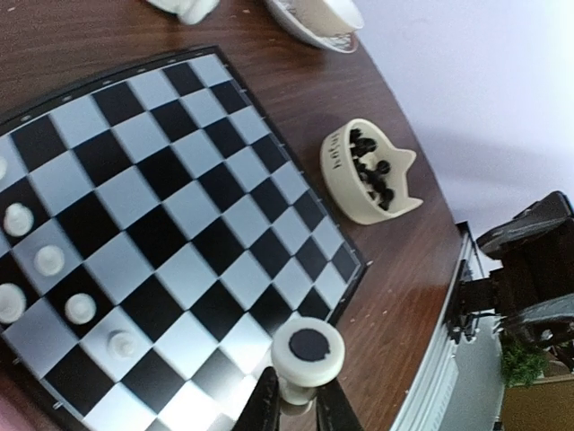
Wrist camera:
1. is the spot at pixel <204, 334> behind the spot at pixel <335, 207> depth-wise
no
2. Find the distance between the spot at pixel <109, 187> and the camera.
16.3 cm
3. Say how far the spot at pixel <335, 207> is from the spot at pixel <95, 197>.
24.2 cm
